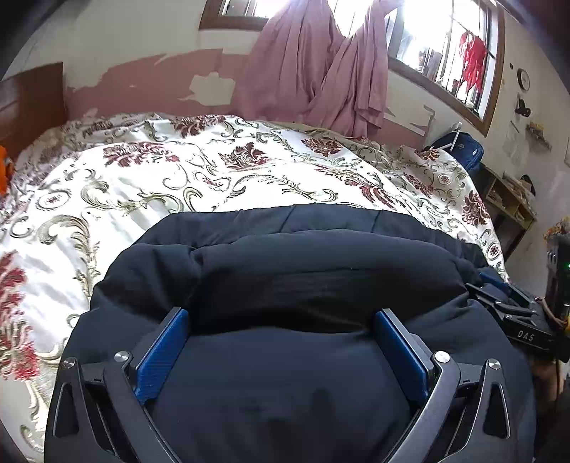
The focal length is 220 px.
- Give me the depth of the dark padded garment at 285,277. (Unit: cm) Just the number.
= 11.9
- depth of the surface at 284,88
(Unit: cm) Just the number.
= 75.0
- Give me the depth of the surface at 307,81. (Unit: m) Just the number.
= 0.727
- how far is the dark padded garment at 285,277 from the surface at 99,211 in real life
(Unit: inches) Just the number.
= 10.6
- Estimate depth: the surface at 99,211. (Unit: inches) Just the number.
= 8.5
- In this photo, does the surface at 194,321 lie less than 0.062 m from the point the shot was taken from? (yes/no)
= No.
